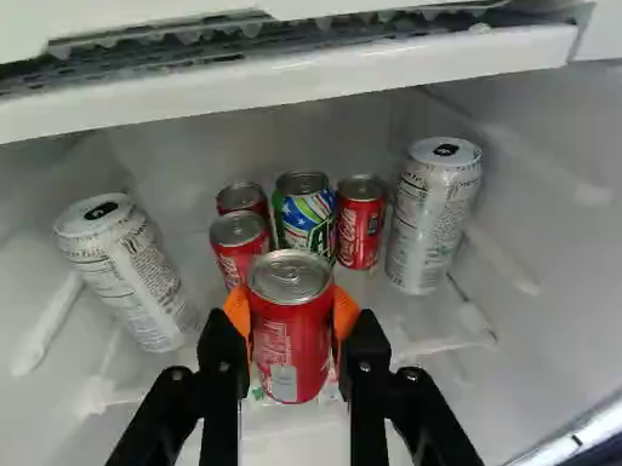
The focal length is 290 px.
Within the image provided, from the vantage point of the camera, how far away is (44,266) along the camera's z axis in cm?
22.6

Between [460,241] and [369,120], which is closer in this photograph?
[460,241]

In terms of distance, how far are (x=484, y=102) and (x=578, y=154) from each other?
0.10 m

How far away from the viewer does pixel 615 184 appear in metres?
0.17

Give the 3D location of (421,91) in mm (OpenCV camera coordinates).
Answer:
(125, -160, 349)

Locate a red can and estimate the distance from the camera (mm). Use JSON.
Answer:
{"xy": [290, 368], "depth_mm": 186}

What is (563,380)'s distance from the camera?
213mm

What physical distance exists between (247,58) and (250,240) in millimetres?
177

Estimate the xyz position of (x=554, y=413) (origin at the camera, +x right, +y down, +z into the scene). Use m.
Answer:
(0.188, 0.140, 0.221)

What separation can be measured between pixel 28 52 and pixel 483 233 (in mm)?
314

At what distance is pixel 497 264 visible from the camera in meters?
0.26

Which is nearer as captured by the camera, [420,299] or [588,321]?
[588,321]

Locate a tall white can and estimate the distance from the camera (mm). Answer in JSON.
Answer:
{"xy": [135, 274], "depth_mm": 222}

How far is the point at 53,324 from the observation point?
0.740 ft

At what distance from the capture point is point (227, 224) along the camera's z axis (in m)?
0.29

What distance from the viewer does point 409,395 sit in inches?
4.52

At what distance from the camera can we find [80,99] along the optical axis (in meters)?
0.11

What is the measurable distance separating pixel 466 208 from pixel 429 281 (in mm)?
84

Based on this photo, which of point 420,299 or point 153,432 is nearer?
point 153,432
